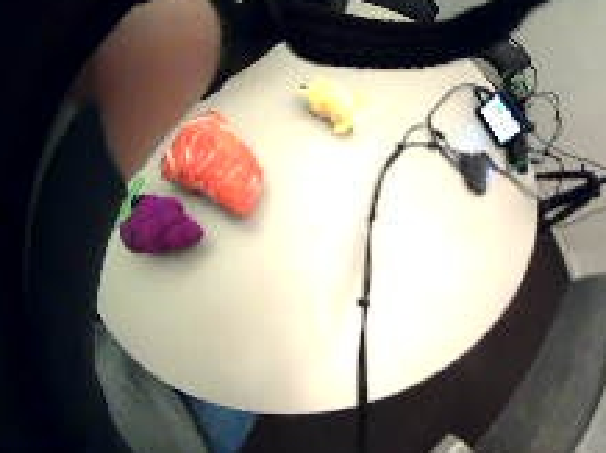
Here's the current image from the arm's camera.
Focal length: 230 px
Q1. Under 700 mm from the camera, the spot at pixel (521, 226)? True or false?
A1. true

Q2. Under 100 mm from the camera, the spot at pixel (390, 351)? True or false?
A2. false

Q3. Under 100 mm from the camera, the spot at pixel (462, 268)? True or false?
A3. false

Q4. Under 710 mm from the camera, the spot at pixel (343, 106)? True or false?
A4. true

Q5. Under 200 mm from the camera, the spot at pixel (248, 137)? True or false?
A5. false

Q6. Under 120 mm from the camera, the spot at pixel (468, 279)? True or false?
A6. false

